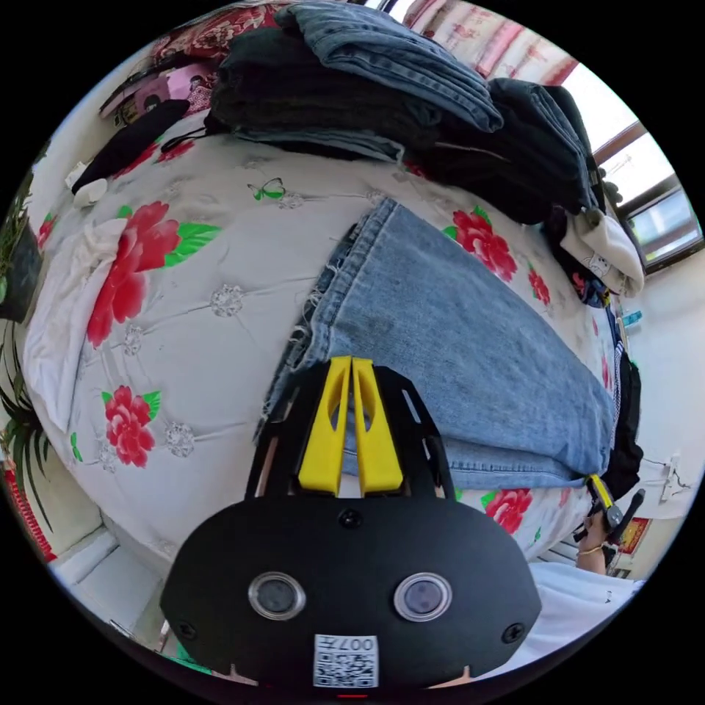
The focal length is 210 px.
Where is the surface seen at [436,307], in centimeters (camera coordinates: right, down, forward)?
(9.7, -6.1, 23.3)

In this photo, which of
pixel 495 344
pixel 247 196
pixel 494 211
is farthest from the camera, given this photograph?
pixel 494 211

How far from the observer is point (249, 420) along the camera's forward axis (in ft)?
0.535

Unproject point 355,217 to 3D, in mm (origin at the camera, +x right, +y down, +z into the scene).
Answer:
(1, -175, 223)

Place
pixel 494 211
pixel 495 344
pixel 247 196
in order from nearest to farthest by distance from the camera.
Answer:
pixel 247 196
pixel 495 344
pixel 494 211

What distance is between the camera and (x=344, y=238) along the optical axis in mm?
213

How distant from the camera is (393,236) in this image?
23.4 cm

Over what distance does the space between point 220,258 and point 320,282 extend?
11.2 cm

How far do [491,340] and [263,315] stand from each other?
28.2cm

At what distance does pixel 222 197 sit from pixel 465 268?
34.5cm

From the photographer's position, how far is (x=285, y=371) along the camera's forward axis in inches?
6.90

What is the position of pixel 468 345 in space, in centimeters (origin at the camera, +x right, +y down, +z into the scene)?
(14.3, -1.6, 23.7)

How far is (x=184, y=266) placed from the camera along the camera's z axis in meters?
0.164

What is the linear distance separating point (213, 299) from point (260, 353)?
0.075 metres

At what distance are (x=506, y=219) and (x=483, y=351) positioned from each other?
36.1cm

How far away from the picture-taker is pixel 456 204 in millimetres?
283

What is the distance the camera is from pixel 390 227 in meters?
0.235

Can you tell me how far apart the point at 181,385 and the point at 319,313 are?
0.151 m

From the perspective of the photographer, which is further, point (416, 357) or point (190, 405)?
point (416, 357)

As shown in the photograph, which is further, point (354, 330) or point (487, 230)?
point (487, 230)

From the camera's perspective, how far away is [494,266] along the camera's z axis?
0.901 ft

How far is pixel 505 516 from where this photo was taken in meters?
0.212

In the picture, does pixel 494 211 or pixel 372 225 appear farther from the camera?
pixel 494 211
